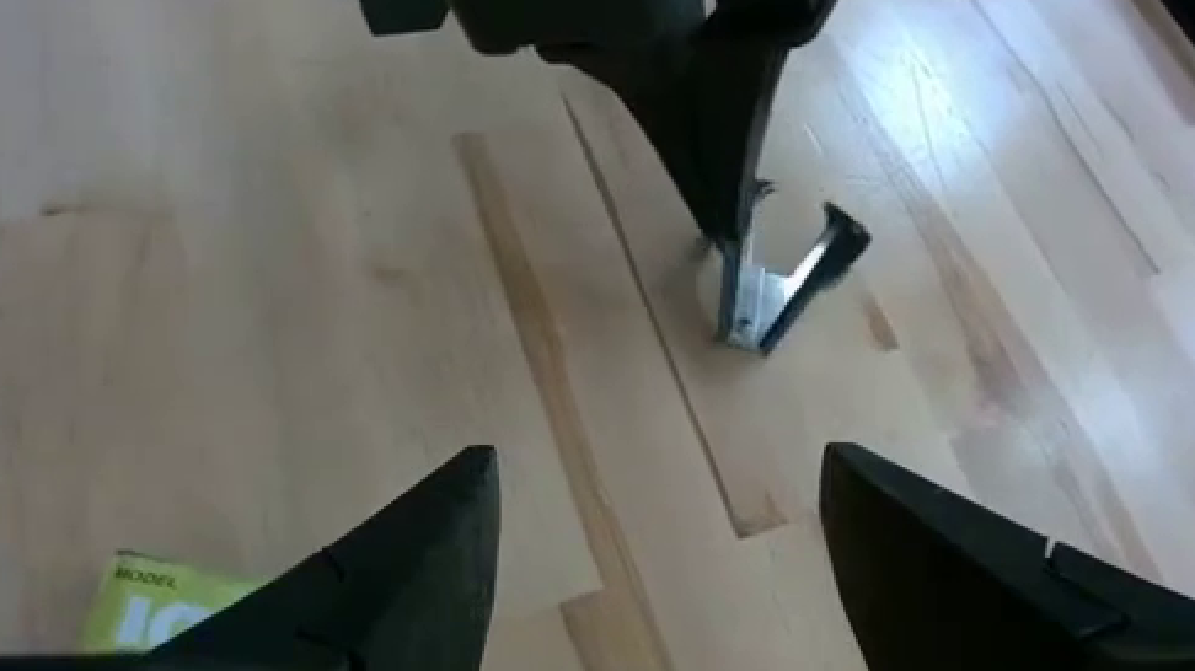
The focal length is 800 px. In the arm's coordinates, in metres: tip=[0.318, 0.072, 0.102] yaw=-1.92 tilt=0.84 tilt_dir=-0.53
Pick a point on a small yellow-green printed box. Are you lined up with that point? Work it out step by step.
Small yellow-green printed box: pixel (156, 598)
Spot straight below the gripper: (552, 619)
Error right in the picture ≈ -0.093 m
Error up in the picture ≈ -0.002 m
Picture right, in the arm's axes = (cos(yaw), sin(yaw)) = (cos(-1.92), sin(-1.92)) = (-0.342, -0.940)
Picture up, in the arm's axes = (-sin(yaw), cos(yaw)) = (0.940, -0.342)
Move = error right × picture right + error up × picture up = -0.093 × (-0.342, -0.940) + (-0.002) × (0.940, -0.342) = (0.030, 0.088) m
New position = tip + move = (0.318, 0.072) + (0.030, 0.088) = (0.348, 0.160) m
Distance to move = √(0.030² + 0.088²) = 0.093 m
Lined up (within 0.02 m)? 0.093 ≥ 0.02, so no
